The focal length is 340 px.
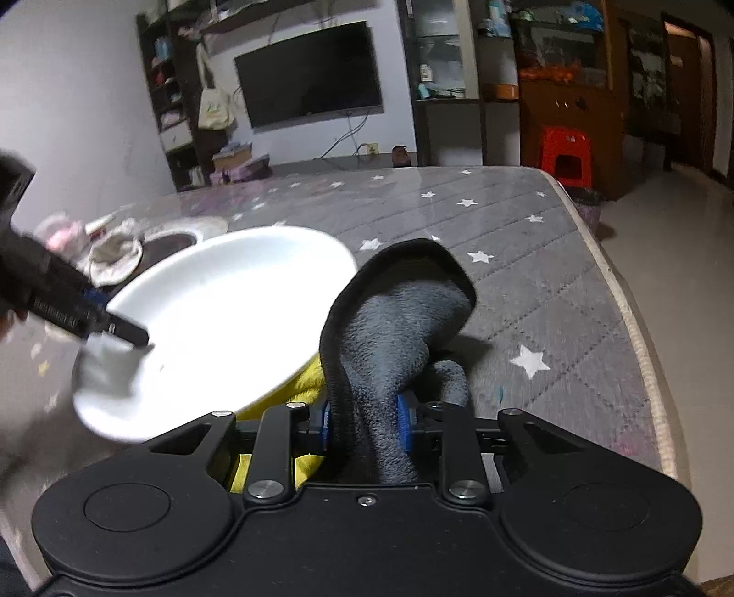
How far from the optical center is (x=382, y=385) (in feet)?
0.404

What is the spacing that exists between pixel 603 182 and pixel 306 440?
2.592m

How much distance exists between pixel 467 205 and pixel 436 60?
1.719 m

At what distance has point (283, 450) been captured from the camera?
6.9cm

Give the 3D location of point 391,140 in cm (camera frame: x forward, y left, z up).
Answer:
(217.3, -16.8, 113.2)

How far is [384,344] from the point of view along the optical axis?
136mm

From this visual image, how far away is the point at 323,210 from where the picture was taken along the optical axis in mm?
442

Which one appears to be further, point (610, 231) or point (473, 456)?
point (610, 231)

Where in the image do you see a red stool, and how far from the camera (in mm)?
(562, 149), 1599 mm

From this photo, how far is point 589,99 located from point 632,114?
71.04 inches

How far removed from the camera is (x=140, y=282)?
269 mm

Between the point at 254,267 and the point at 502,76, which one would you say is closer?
the point at 254,267

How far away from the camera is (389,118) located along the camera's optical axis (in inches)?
82.01

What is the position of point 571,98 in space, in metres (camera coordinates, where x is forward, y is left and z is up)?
(1.606, -1.302, 1.314)

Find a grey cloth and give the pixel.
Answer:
(395, 331)

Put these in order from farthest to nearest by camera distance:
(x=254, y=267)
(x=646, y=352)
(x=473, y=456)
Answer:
(x=254, y=267)
(x=646, y=352)
(x=473, y=456)

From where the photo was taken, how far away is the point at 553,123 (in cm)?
173.5

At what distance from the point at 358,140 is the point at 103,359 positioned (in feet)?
7.814

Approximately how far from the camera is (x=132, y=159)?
77.59 inches
